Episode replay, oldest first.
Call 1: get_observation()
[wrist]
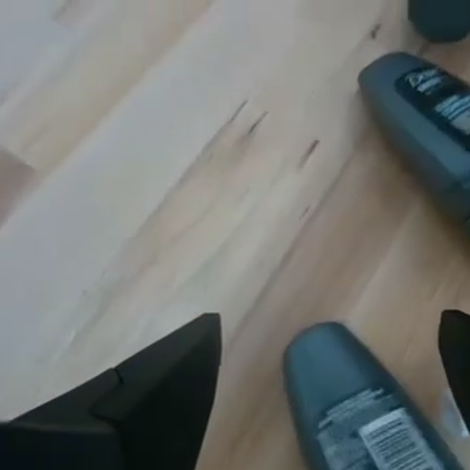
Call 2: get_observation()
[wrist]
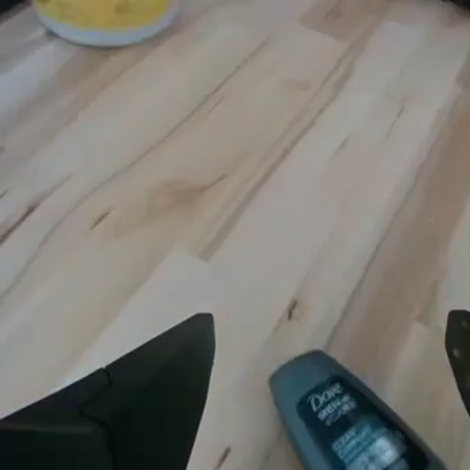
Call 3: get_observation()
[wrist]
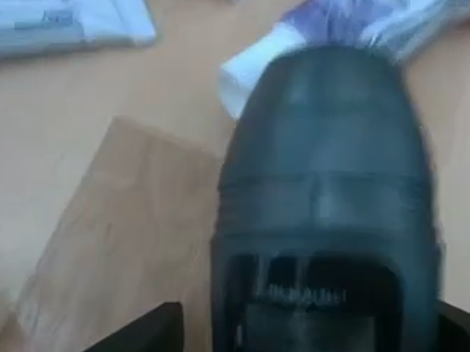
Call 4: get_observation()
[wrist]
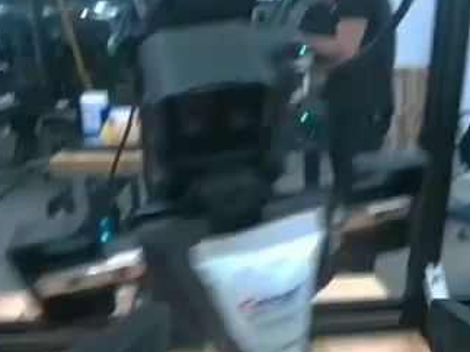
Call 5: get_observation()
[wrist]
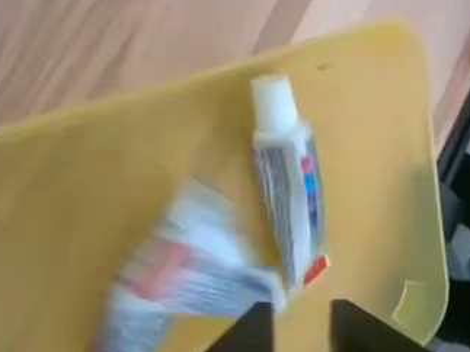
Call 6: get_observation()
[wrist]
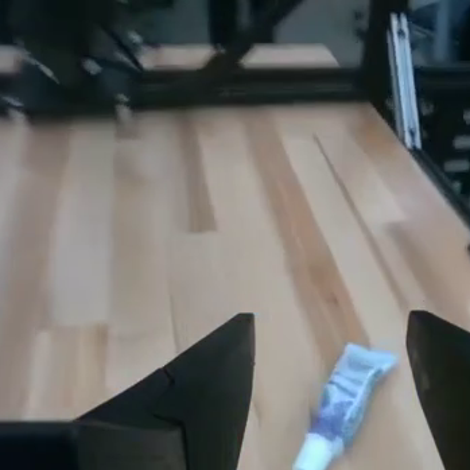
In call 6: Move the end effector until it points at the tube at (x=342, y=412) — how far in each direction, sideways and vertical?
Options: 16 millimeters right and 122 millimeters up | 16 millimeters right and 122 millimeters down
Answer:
16 millimeters right and 122 millimeters down
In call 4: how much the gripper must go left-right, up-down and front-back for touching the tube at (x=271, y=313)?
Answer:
8 millimeters left, 14 millimeters down and 23 millimeters forward
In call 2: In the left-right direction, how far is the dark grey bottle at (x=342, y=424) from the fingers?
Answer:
8 millimeters right
